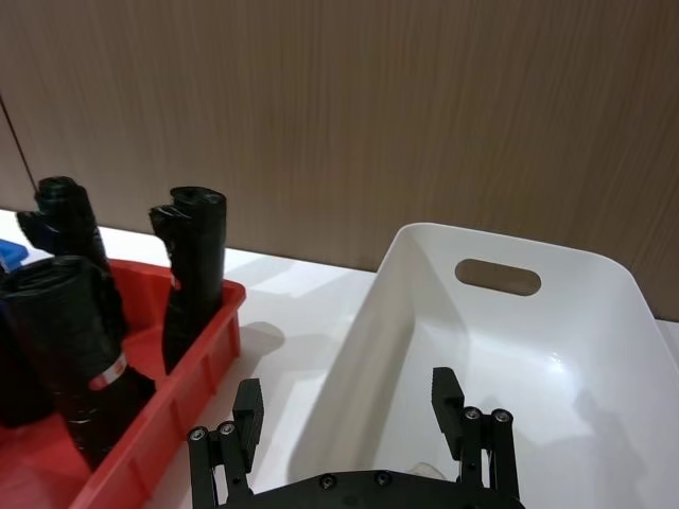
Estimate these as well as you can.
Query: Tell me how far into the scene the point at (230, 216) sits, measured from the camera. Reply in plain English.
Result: Measured from the camera, the point at (230, 216) is 0.541 m away.
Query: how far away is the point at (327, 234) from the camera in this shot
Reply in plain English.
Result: The camera is separated from the point at (327, 234) by 0.519 m.
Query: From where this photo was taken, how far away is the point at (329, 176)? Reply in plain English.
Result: The depth of the point at (329, 176) is 0.476 m.
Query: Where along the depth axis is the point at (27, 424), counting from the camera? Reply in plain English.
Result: In camera coordinates, the point at (27, 424) has a depth of 0.324 m.
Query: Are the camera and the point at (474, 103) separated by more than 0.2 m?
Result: Yes
